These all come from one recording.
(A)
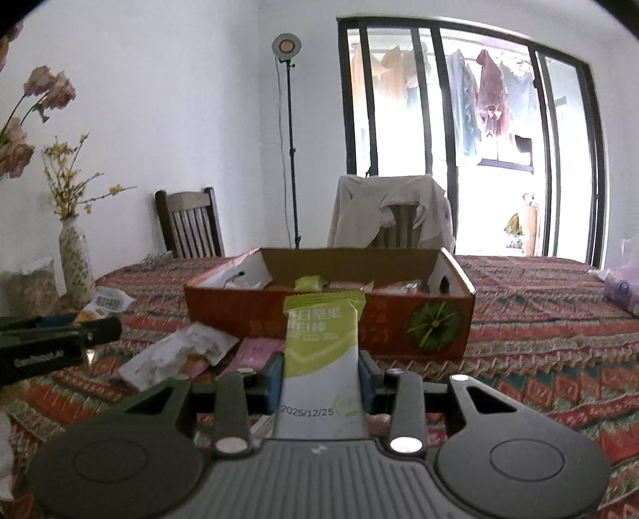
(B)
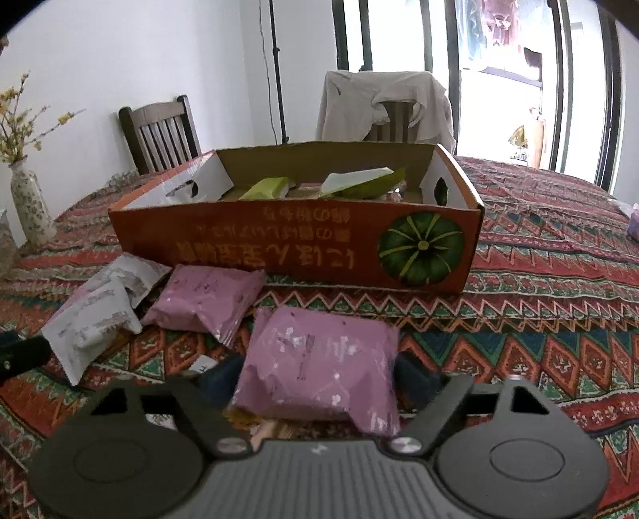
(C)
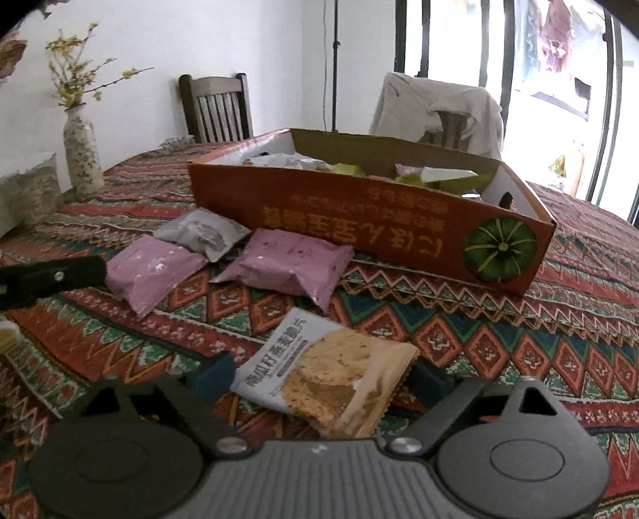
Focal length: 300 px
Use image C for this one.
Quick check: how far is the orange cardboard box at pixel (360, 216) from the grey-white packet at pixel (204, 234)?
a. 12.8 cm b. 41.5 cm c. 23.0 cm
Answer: a.
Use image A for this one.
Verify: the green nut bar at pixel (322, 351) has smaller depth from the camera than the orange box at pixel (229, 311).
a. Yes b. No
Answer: a.
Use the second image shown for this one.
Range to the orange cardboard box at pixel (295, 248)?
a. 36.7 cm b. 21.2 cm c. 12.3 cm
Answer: b.
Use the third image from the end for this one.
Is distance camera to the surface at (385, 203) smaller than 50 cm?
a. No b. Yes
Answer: a.
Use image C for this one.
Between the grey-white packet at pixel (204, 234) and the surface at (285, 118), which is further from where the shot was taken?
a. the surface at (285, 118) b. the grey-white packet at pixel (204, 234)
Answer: a.
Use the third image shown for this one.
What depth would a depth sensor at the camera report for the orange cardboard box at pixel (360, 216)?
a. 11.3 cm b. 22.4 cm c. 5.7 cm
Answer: b.
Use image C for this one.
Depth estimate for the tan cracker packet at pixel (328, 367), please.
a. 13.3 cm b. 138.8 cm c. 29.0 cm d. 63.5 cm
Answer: a.
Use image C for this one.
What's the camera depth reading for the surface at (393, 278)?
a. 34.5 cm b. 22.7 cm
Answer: b.
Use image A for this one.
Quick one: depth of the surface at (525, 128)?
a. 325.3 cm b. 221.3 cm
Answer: b.
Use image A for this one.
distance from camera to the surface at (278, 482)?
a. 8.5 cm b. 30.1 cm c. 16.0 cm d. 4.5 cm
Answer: d.
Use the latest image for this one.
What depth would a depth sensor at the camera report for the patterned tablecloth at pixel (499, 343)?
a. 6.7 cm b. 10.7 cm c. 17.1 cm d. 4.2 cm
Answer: c.
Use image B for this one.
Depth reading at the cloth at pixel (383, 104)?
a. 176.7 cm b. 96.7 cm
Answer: b.
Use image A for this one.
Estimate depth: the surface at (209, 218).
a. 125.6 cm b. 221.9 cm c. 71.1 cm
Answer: a.
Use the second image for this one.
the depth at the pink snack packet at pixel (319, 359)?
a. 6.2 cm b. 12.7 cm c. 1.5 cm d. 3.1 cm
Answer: b.
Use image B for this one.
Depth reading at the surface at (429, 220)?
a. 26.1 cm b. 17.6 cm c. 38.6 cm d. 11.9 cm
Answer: b.
